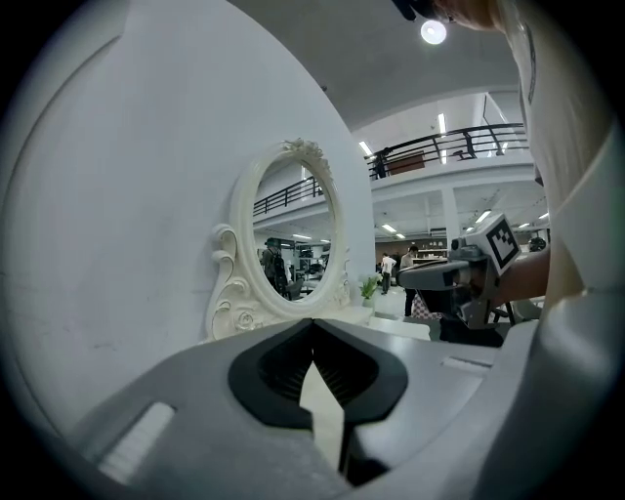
How far does the point at 190,164 lie from the point of view of this shot?
[A] 0.21 metres [B] 0.31 metres
Answer:
B
Which is further into the scene, the point at 317,161 or the point at 422,189?
[A] the point at 317,161 [B] the point at 422,189
Answer:
B
What's nearer the camera in this picture, the point at 231,168 or the point at 403,177?
[A] the point at 231,168 [B] the point at 403,177
Answer:
A
The point at 433,189 and the point at 386,162: which of them is farther from the lens?
[A] the point at 433,189 [B] the point at 386,162
Answer:
B
In the actual world, the point at 422,189 is how far from the point at 190,164?
[A] 2.29 metres [B] 3.50 metres
Answer:
B
